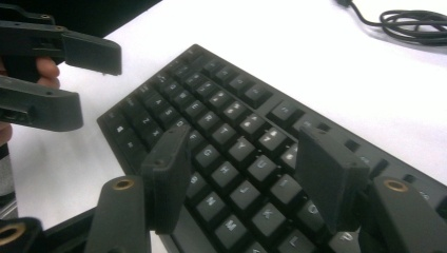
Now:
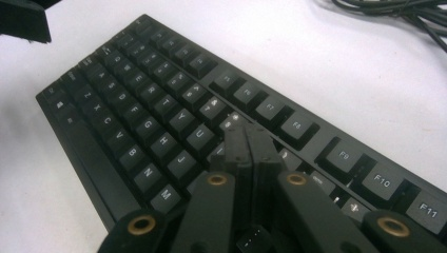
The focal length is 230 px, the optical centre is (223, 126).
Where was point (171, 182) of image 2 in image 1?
[235, 212]
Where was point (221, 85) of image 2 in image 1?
[280, 116]
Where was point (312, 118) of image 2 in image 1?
[380, 154]
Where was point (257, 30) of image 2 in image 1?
[306, 59]
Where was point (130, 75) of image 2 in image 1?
[186, 103]
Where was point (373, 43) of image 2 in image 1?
[435, 74]
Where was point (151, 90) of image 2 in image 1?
[208, 118]
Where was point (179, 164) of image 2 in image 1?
[243, 195]
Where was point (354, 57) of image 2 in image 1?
[414, 88]
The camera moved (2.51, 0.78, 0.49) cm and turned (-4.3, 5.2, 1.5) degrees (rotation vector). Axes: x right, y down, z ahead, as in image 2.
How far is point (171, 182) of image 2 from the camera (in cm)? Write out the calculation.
In image 1: (235, 212)
Lens distortion: small
With the camera's turn undone = (235, 212) rotated by (4.3, -5.2, -1.5) degrees = (216, 193)
Parallax in x = 216 - 171 = 45 px
Pixels from centre = 216 - 223 = -7 px
Depth = (focal length * move right - pixels from centre * move ahead) / parallax = (230 * 2.51 - (-7) * 0.49) / 45 = (577.3 - (-3.43)) / 45 = 580.73 / 45 = 12.9 cm
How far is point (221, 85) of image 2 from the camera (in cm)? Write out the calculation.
In image 1: (280, 116)
Lens distortion: small
With the camera's turn undone = (280, 116) rotated by (4.3, -5.2, -1.5) degrees = (258, 98)
Parallax in x = 258 - 221 = 37 px
Pixels from centre = 258 - 223 = 35 px
Depth = (focal length * move right - pixels from centre * move ahead) / parallax = (230 * 2.51 - 35 * 0.49) / 37 = (577.3 - 17.15) / 37 = 560.15 / 37 = 15.1 cm
